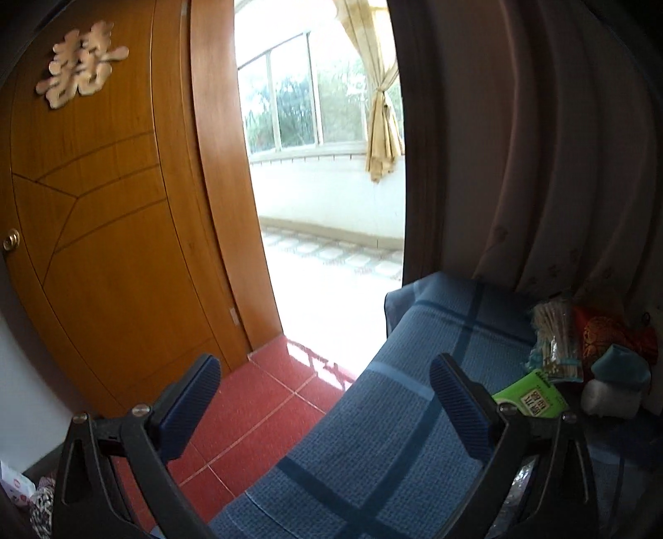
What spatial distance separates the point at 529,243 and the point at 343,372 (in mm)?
1028

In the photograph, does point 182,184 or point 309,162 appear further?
point 309,162

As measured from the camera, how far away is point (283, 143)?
244.7 centimetres

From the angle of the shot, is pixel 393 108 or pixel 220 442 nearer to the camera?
pixel 220 442

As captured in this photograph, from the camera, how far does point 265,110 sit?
231.1 centimetres

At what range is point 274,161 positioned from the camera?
2600 millimetres

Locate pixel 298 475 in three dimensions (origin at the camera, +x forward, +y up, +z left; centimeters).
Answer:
(12.2, -11.7, 1.6)

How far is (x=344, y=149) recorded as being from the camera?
6.818 feet

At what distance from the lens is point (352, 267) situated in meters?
1.988

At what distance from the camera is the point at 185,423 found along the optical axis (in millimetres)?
69

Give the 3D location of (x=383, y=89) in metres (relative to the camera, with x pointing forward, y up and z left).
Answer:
(1.559, 1.564, -0.468)

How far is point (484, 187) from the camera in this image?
25.6 cm

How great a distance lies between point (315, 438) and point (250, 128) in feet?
10.651

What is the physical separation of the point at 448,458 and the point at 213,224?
95.9 cm

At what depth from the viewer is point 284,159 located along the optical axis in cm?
250.6

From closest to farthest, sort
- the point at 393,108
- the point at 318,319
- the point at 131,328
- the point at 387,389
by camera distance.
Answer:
the point at 387,389, the point at 131,328, the point at 318,319, the point at 393,108

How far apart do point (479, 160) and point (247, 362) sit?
4.065 ft
